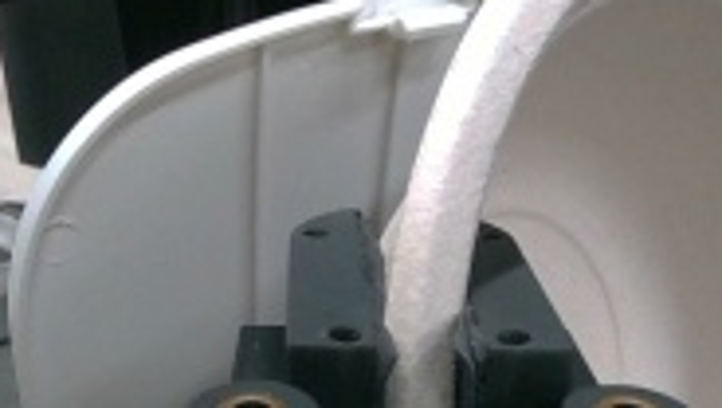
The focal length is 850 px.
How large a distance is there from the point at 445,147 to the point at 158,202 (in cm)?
7.3

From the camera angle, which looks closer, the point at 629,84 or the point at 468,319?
the point at 468,319

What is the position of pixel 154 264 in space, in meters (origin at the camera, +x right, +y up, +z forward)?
(-0.038, -0.011, 0.155)

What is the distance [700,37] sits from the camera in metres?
0.171

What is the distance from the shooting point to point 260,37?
0.152 meters

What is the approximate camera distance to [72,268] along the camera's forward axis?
0.474 feet

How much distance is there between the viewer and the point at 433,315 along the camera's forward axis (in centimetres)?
9.2

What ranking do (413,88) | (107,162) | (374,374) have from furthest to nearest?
1. (413,88)
2. (107,162)
3. (374,374)

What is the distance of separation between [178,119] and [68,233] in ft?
0.089

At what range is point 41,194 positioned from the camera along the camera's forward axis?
0.458 ft

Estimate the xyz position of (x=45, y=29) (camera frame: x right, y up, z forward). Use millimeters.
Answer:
(-657, 359, 1795)

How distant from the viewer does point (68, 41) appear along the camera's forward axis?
1761 mm

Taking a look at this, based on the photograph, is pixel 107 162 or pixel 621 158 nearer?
pixel 107 162

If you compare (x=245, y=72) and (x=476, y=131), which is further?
(x=245, y=72)

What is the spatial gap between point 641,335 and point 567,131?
1.96 inches

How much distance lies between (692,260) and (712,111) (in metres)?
0.033

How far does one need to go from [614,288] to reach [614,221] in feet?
0.048

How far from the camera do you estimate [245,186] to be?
0.163 metres

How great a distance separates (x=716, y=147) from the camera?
0.601 ft

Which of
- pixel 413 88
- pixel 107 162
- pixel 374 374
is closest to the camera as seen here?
pixel 374 374

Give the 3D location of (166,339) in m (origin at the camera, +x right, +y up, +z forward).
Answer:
(-0.037, -0.026, 0.161)

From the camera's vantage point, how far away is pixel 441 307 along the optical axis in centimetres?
9.2

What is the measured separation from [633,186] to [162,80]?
103mm
